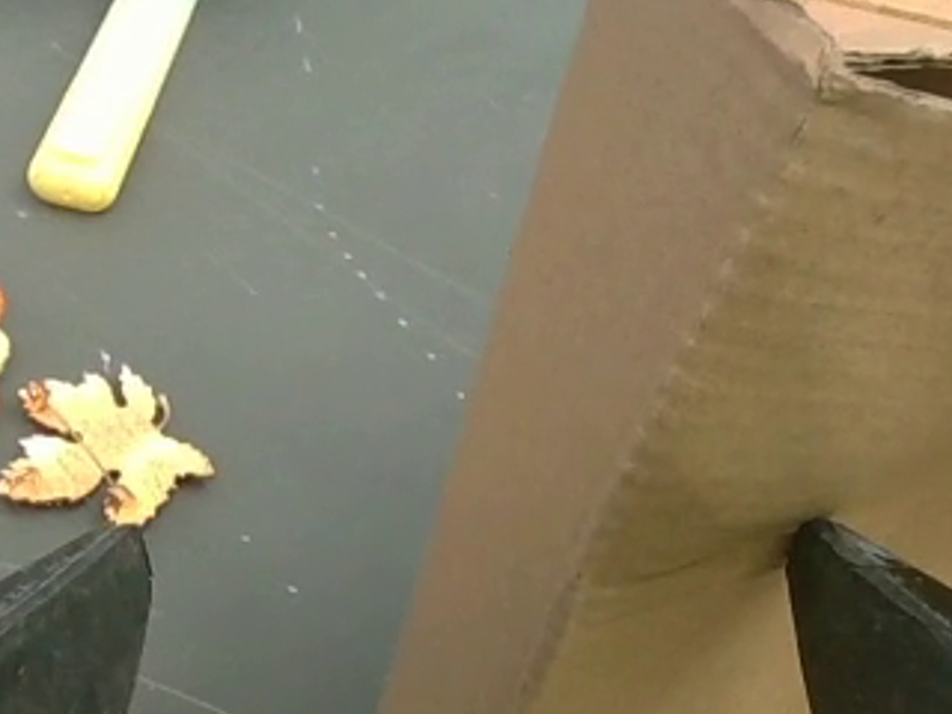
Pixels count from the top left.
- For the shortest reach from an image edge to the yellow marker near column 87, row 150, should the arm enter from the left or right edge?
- Left
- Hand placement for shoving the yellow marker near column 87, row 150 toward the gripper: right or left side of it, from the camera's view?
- Left
